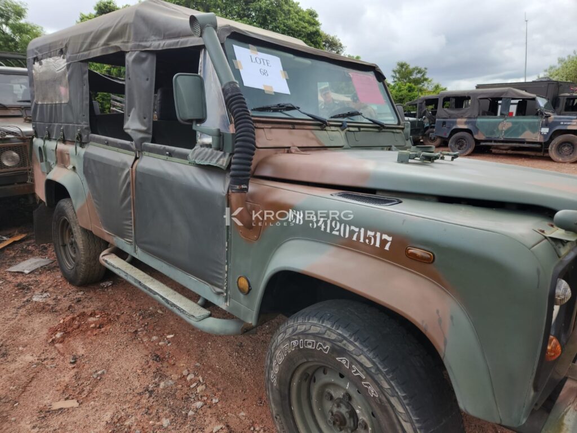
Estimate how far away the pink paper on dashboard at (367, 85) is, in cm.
313.9
